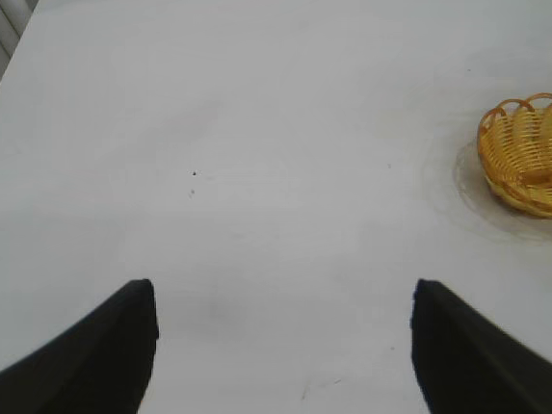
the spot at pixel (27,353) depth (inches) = 13.0
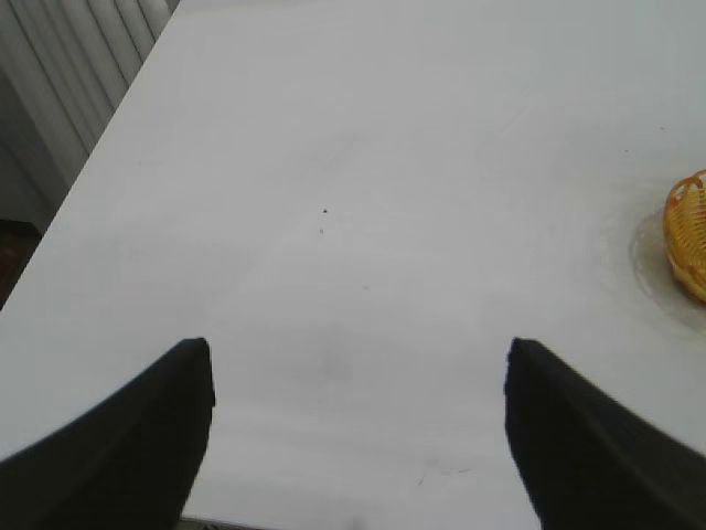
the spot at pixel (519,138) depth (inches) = 18.6
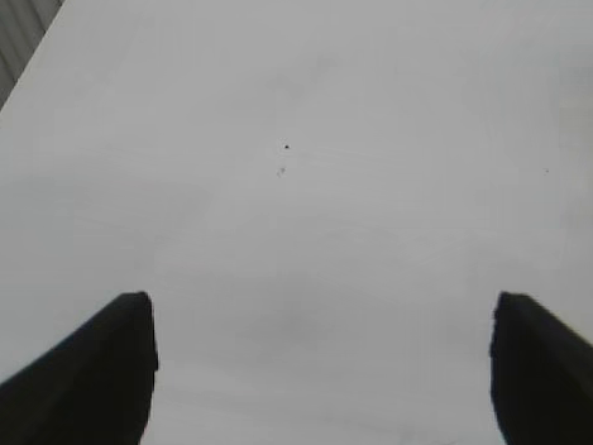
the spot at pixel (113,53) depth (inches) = 18.6
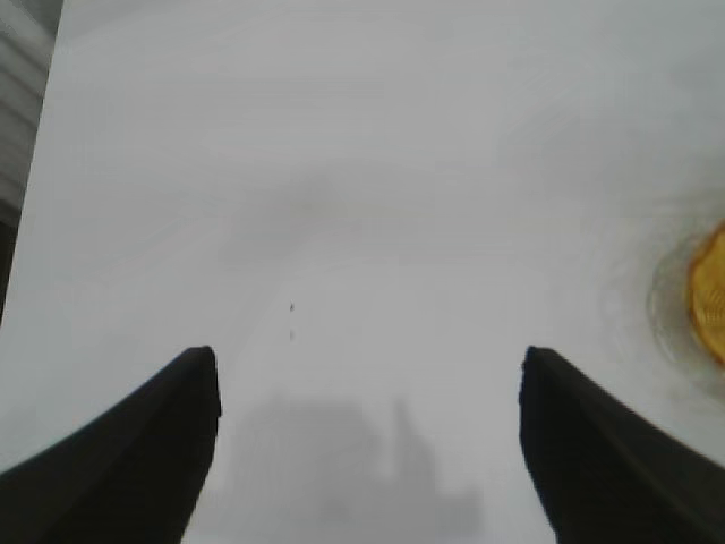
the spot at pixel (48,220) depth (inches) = 16.3
